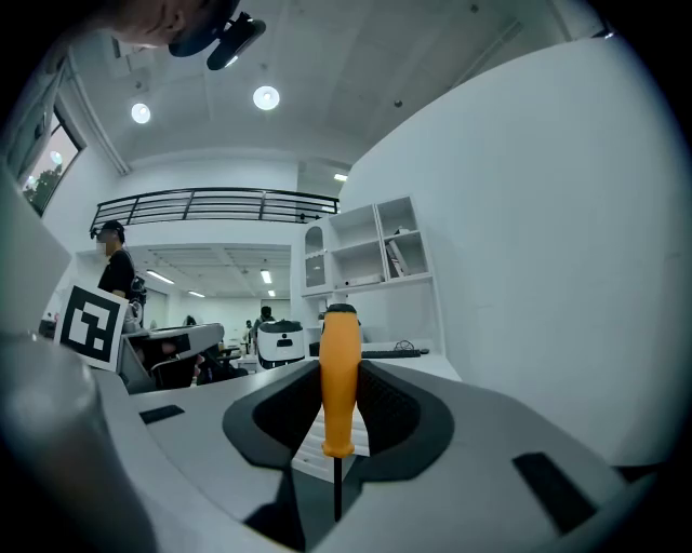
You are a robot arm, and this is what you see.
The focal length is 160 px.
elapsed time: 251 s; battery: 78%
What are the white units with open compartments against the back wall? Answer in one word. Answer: Shelves
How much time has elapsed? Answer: 251 seconds
Checking: how far is the surface at 438,318 from my camera right now? [metres] Just the number. Answer: 0.92
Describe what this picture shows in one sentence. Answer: A black two-fingered gripper holds an orange-handled screwdriver with its shaft pointing down, in a bright white room with shelves, a railed balcony and a few people in the background.
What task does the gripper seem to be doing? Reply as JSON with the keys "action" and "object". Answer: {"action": "holding upright", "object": "screwdriver"}
Pick the nearer of the surface at 481,178 and the screwdriver at 340,378. Answer: screwdriver at 340,378
